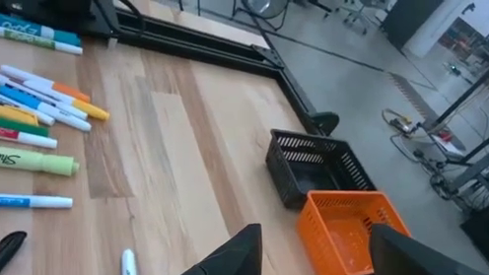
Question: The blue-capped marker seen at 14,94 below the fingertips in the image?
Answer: no

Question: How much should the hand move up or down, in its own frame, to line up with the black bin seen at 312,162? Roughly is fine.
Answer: down: 11 cm

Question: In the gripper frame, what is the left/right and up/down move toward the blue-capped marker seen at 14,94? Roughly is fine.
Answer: left: 29 cm, up: 2 cm

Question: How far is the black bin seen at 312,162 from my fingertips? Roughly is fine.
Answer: ~43 cm

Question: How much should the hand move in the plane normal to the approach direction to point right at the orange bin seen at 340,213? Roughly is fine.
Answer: right: 7 cm, down: 15 cm

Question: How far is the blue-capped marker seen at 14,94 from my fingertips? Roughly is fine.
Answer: ~38 cm

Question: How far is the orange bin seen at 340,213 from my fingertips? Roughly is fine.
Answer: ~36 cm

